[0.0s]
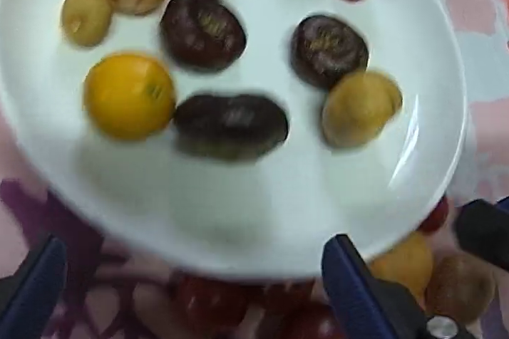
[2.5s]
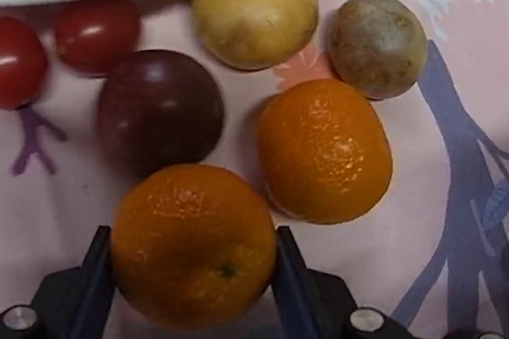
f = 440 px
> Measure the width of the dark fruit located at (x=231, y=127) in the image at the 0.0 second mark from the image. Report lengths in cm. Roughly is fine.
3 cm
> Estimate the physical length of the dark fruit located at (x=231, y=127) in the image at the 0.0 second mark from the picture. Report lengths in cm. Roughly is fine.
5 cm
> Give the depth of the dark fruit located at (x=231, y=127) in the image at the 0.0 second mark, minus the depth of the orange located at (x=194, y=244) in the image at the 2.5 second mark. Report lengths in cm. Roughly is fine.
8 cm
